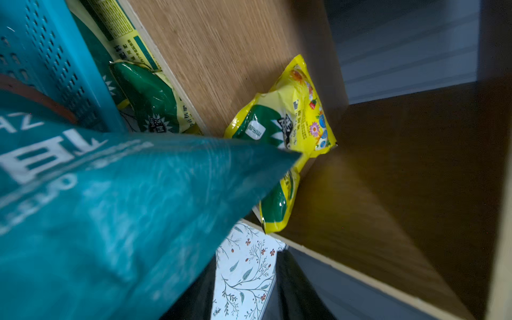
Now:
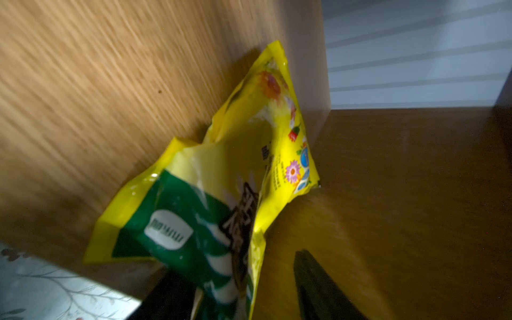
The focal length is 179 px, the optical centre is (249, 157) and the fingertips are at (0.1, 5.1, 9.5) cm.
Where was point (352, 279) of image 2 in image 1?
[357, 190]
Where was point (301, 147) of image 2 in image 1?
[318, 114]
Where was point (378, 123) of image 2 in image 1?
[384, 107]
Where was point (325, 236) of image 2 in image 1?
[340, 174]
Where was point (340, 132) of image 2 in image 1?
[356, 117]
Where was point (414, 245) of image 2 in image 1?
[402, 168]
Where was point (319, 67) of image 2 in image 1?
[337, 81]
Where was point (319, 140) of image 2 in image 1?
[340, 123]
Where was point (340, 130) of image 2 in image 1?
[355, 115]
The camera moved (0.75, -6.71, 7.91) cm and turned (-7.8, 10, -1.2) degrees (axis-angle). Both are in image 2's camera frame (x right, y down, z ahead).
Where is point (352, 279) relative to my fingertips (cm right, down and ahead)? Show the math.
Same point in image 1: (357, 190)
Lens distortion: small
Without the rotation = (357, 190) rotated by (7.8, -10, 1.2) degrees = (316, 165)
Parallax in y = 165 - 279 = -114 px
Pixels from centre = 165 - 157 = 8 px
Depth = (focal length * move down - pixels from centre * move ahead) / parallax = (179 * (-6.71) - 8 * 7.91) / (-114) = (-1201.09 - 63.28) / (-114) = -1264.37 / (-114) = 11.1 cm
Right of the camera ≈ 6.4 cm
Down from the camera ≈ 7.1 cm
From the fingertips = (right, down, depth) - fingertips = (6.4, 7.1, 11.1) - (0.1, 5.1, 9.5) = (6.3, 2.0, 1.6) cm
Between the fingers? no
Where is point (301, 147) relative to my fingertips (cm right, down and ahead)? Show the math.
Same point in image 1: (318, 114)
Lens distortion: small
Without the rotation = (318, 114) rotated by (7.8, -10, 1.2) degrees = (287, 91)
Parallax in y = 91 - 147 = -56 px
Pixels from centre = 91 - 157 = -66 px
Depth = (focal length * move down - pixels from centre * move ahead) / parallax = (179 * (-6.71) - (-66) * 7.91) / (-56) = (-1201.09 - (-522.06)) / (-56) = -679.03 / (-56) = 12.1 cm
Right of the camera = (x - centre x) * depth / focal length = (301 - 249) * 12.1 / 179 = 3.5 cm
Down from the camera = (y - centre y) * depth / focal length = (147 - 157) * 12.1 / 179 = -0.7 cm
From the fingertips = (right, down, depth) - fingertips = (3.5, -0.7, 12.1) - (0.1, 5.1, 9.5) = (3.4, -5.8, 2.6) cm
Between the fingers? no
